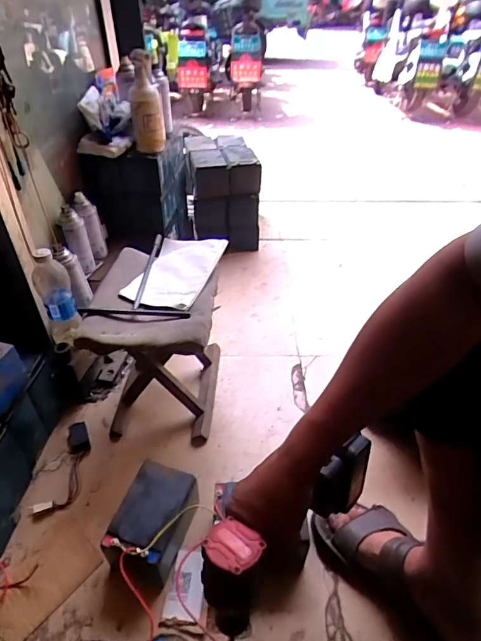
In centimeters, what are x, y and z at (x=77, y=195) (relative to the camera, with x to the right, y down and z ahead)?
(-40.2, -30.8, 105.0)

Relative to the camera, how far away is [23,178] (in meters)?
0.828

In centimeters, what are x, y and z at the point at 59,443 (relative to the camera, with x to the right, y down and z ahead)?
(-38.0, 25.7, 89.5)

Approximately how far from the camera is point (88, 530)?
764 mm

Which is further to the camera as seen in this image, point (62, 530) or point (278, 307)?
point (278, 307)

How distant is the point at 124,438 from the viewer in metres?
0.904

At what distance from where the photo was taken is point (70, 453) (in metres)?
0.858

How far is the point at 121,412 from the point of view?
934mm

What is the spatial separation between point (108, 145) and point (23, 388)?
643 mm

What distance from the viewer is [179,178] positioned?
4.475ft

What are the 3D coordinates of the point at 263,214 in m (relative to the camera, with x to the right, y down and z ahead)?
(0.094, -0.429, 1.731)

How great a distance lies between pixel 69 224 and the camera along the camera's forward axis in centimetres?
99.6

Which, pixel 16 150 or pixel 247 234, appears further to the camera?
pixel 247 234

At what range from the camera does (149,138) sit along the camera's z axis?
43.15 inches

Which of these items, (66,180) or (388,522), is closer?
(388,522)

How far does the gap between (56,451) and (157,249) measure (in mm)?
478

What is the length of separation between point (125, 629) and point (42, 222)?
30.40 inches

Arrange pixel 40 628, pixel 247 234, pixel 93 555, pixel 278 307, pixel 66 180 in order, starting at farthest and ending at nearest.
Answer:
pixel 247 234
pixel 278 307
pixel 66 180
pixel 93 555
pixel 40 628

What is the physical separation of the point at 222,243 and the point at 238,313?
1.212ft

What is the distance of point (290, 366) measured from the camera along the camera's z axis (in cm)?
107.7

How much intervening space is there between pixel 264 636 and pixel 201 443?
0.352 meters

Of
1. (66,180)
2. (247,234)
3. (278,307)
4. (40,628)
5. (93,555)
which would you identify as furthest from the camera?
(247,234)

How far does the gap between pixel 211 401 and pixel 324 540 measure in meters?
0.378
